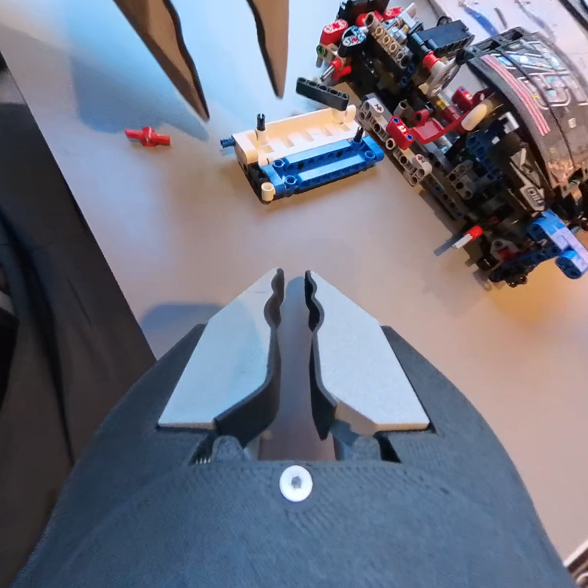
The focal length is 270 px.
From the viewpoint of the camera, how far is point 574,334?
0.194m

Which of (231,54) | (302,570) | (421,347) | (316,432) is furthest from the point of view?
(231,54)

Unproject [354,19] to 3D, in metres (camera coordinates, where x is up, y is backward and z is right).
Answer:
(0.206, -0.207, 0.046)

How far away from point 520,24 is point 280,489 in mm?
472

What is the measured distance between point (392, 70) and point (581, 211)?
0.157 m

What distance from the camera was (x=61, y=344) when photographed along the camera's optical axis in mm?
201

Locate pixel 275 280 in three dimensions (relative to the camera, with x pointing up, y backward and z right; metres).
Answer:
(0.006, -0.123, -0.008)

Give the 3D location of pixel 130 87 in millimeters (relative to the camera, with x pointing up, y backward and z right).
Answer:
(136, -182, -108)

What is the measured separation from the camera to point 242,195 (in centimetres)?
17.5

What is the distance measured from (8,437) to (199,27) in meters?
0.314

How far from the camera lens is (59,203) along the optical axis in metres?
0.242

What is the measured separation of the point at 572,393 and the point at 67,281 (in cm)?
38.2

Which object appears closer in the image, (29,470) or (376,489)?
(376,489)

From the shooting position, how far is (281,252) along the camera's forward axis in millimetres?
169

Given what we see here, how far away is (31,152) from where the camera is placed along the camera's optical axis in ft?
0.842

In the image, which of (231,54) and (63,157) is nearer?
(63,157)

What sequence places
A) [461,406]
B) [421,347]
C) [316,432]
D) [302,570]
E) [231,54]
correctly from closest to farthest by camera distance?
1. [302,570]
2. [461,406]
3. [316,432]
4. [421,347]
5. [231,54]

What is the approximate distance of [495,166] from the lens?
16.2 cm

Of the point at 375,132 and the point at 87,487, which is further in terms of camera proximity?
the point at 375,132

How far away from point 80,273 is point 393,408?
26.0 cm

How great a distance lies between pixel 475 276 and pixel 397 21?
199 millimetres

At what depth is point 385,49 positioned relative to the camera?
0.640 feet

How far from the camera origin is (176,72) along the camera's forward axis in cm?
13.9
